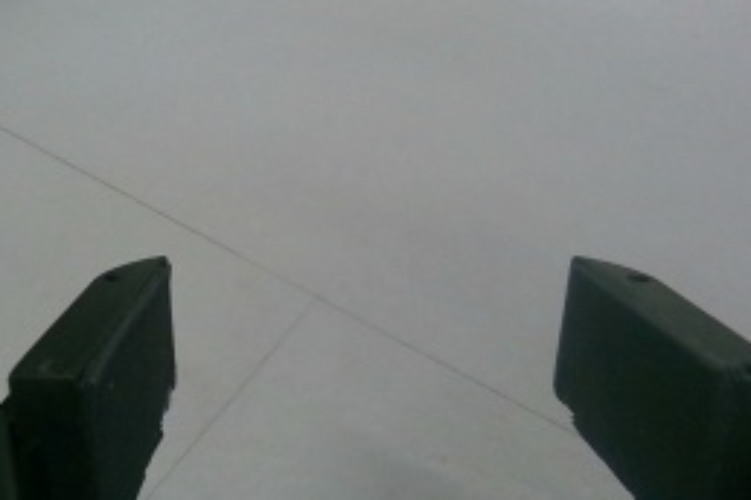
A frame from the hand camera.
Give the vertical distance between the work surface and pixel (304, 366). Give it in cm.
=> 0.0
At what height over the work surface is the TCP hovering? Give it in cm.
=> 5.2
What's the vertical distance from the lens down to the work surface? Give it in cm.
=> 14.7
